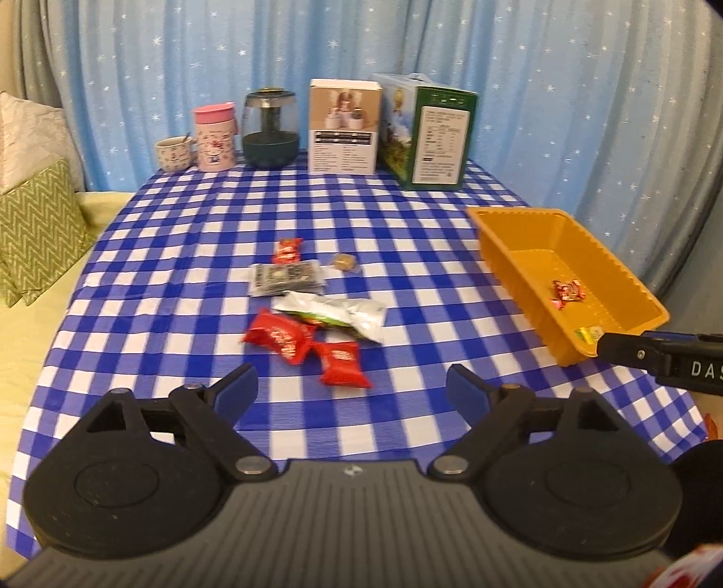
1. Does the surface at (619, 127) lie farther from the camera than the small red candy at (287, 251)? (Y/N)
Y
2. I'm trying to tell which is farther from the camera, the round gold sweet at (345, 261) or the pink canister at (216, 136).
the pink canister
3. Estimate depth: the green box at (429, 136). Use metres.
0.553 m
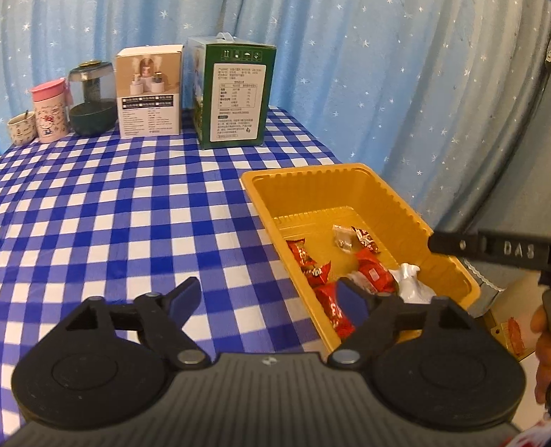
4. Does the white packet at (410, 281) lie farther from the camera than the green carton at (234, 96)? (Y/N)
N
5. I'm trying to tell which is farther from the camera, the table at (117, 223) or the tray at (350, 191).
the tray
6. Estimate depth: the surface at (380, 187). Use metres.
0.374 m
